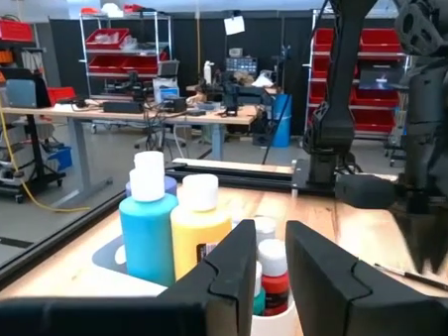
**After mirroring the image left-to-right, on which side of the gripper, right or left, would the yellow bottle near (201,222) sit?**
right

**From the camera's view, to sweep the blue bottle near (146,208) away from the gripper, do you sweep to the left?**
yes

